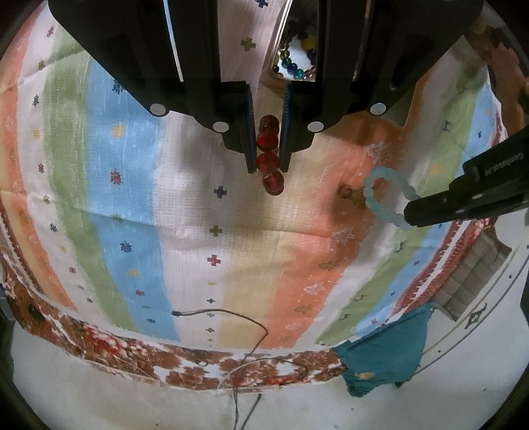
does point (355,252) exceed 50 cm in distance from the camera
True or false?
false
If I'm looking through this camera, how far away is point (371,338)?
The camera is 53.8 cm from point (371,338).
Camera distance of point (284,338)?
Close to 45.6 cm.
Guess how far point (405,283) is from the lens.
Point (405,283) sits about 42.6 cm away.
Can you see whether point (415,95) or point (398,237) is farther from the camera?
It's point (398,237).
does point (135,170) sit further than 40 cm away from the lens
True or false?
false
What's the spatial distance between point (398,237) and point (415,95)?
I get 25.1 cm.
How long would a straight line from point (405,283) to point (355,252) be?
The distance is about 27.7 cm.
